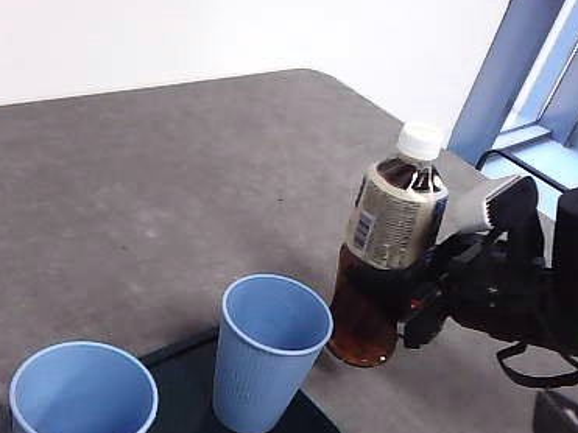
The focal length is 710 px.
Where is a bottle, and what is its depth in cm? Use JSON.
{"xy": [394, 221], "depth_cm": 52.2}
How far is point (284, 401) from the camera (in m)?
0.55
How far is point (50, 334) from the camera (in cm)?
60.2
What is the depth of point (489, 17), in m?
1.64
